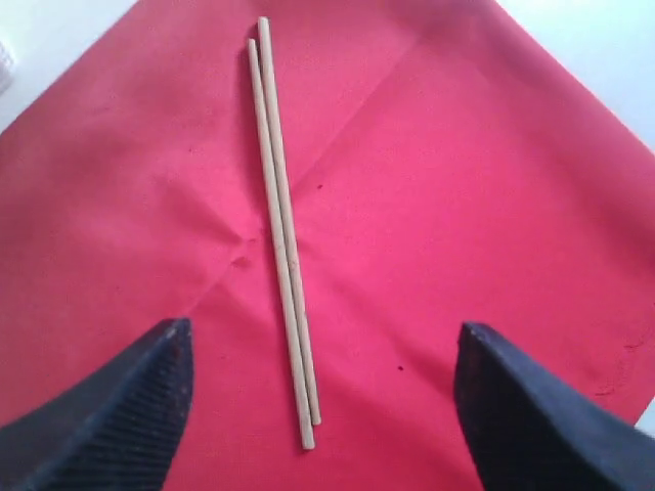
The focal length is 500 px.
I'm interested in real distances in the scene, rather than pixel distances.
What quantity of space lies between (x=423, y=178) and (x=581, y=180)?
109mm

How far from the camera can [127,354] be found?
3.77 inches

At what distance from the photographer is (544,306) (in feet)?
1.063

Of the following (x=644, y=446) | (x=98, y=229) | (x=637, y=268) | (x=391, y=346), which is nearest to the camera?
(x=644, y=446)

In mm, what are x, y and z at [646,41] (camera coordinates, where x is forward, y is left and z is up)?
(353, -223, 126)

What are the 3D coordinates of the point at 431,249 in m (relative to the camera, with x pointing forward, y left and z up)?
(0.312, -0.066, -0.017)

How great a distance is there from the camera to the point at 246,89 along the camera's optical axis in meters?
0.293

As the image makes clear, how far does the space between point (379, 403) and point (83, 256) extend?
187 millimetres

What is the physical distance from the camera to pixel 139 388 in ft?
0.288

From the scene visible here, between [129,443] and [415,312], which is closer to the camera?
[129,443]

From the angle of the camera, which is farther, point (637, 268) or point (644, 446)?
point (637, 268)

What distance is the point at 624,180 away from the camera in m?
0.340

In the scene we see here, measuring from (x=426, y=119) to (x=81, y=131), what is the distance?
0.201m

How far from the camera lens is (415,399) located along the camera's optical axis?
30.4 cm

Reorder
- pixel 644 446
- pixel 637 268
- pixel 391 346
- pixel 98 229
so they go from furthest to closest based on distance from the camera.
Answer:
1. pixel 637 268
2. pixel 391 346
3. pixel 98 229
4. pixel 644 446

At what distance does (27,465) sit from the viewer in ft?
0.200

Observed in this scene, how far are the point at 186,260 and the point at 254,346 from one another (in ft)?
0.203

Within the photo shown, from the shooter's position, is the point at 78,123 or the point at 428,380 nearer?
the point at 78,123

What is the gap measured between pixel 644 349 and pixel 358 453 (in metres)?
0.202

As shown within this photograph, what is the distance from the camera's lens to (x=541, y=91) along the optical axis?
1.088ft

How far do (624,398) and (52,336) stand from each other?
1.141 feet

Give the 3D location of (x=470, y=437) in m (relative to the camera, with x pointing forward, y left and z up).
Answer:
(0.111, -0.031, -0.047)

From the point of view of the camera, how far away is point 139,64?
0.930ft
